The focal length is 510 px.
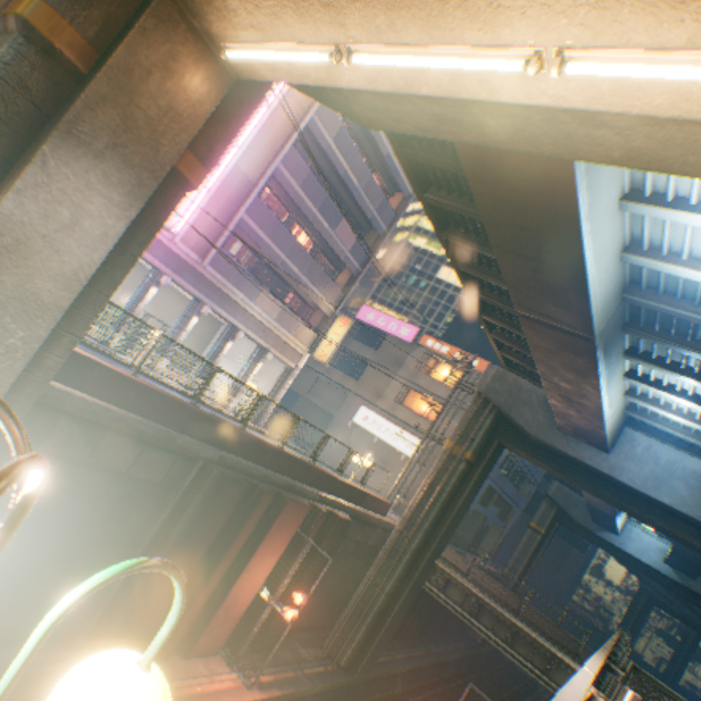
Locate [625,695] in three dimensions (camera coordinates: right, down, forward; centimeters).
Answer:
(145, 183, 275)

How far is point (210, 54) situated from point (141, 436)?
8.62m

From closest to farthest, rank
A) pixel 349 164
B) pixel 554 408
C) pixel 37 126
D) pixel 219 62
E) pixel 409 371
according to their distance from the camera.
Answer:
1. pixel 37 126
2. pixel 219 62
3. pixel 554 408
4. pixel 349 164
5. pixel 409 371

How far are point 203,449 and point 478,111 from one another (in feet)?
36.1

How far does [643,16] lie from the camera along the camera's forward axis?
3.76 m

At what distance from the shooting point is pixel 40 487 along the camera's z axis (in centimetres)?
75

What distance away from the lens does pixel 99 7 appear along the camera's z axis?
21.2 feet

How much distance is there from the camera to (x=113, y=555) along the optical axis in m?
13.3

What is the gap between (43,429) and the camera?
34.3 ft

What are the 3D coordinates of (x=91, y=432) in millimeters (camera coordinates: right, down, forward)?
(-5949, 1861, 11329)

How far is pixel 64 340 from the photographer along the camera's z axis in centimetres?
781

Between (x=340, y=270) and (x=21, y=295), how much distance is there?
90.8ft

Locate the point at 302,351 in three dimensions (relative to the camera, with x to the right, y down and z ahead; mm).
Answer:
(-3138, 35, 32046)

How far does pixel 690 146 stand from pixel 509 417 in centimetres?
1908

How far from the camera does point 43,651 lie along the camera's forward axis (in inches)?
490

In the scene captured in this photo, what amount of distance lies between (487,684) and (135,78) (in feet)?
149

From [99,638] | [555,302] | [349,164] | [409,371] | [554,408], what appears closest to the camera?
[555,302]

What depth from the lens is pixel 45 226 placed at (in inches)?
262

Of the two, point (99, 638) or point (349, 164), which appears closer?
point (99, 638)

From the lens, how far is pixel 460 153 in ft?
29.3

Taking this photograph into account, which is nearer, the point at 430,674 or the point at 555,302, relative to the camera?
the point at 555,302

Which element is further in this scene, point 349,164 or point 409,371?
point 409,371

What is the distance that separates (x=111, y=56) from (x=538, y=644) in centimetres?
2475
